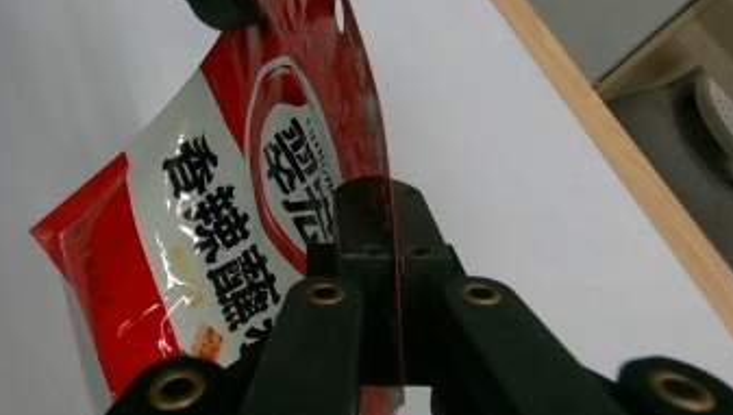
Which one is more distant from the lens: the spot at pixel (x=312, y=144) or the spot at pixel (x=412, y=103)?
spot at pixel (x=412, y=103)
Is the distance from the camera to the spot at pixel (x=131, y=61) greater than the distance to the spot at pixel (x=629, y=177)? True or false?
False
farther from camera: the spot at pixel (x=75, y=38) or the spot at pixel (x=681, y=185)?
spot at pixel (x=681, y=185)
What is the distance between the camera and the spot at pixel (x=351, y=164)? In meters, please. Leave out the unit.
0.115
